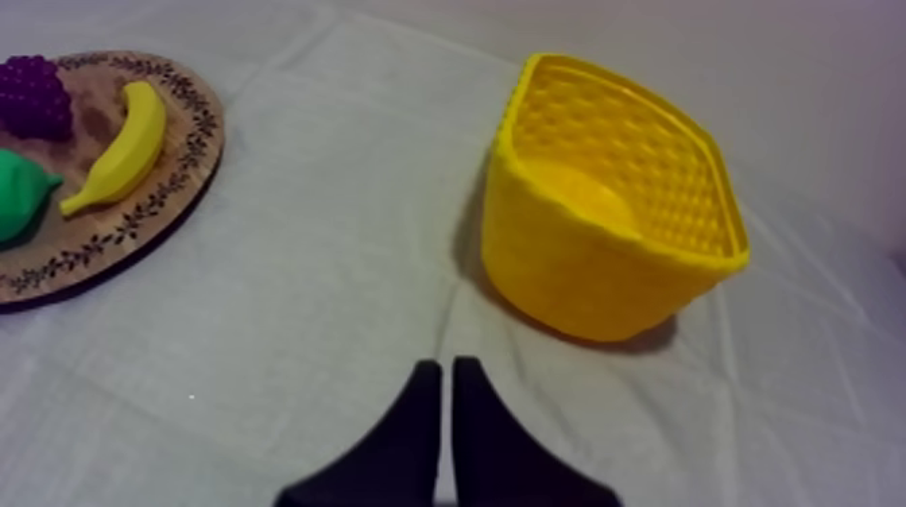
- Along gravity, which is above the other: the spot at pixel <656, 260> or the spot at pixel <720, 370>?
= spot at pixel <656, 260>
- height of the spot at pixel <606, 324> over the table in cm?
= 2.7
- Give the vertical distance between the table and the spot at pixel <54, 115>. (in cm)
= 1.9
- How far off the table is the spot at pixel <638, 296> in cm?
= 6.3
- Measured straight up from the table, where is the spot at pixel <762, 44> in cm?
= 15.7
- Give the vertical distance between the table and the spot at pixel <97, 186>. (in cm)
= 1.7
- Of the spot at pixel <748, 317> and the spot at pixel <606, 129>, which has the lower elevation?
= spot at pixel <748, 317>
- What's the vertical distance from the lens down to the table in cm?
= 26.0
